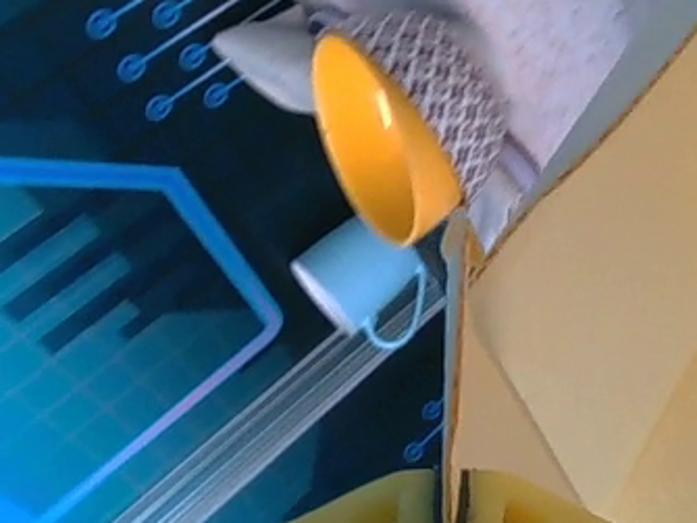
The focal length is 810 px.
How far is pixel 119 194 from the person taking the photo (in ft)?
1.975

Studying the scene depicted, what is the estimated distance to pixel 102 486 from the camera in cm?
75.4

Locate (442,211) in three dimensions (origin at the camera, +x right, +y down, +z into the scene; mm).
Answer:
(46, -24, 388)

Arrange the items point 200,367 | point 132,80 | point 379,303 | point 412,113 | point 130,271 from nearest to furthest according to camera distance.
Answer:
point 412,113, point 132,80, point 130,271, point 379,303, point 200,367

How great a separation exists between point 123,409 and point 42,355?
10.3 centimetres

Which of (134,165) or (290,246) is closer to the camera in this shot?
(134,165)

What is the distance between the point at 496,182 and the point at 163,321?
354 mm

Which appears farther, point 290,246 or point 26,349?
point 290,246

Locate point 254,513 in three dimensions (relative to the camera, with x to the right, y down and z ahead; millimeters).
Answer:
(-84, 231, 772)

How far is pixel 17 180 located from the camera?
0.555 meters

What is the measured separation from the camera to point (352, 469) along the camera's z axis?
2.510 feet

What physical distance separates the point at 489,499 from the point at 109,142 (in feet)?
1.756

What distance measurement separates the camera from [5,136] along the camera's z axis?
0.535 meters

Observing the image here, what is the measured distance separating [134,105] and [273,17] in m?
0.117

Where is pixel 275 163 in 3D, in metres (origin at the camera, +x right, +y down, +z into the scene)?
(-0.058, -0.080, 0.666)

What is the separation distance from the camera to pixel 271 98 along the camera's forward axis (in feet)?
1.955

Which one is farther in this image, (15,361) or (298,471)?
(298,471)

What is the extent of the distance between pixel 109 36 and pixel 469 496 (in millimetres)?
510

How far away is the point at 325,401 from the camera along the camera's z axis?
2.605ft

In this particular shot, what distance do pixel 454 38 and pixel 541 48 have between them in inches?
1.69

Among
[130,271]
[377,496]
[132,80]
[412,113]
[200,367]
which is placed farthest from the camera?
[200,367]

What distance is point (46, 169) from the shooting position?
562 millimetres

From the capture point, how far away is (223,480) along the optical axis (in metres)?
0.778
